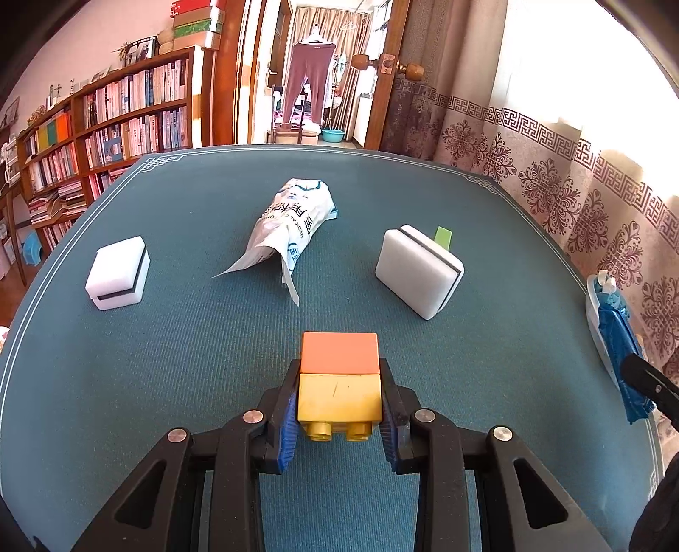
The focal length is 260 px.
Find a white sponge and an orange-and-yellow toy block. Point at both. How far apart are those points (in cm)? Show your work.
White sponge: at (423, 273), depth ≈ 16.7 cm
Orange-and-yellow toy block: at (340, 390), depth ≈ 9.3 cm
Gap across the image ≈ 7.4 cm
Depth gap = 16.7 - 9.3 = 7.4 cm
Total distance = sqrt(gap across the image^2 + depth gap^2) = sqrt(7.4^2 + 7.4^2) = 10.5 cm
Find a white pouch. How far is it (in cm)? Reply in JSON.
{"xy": [302, 204], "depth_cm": 18.7}
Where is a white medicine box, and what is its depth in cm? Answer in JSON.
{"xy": [116, 278], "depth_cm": 13.4}
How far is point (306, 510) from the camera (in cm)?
9.4
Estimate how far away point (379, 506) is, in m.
0.099
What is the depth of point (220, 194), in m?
0.267
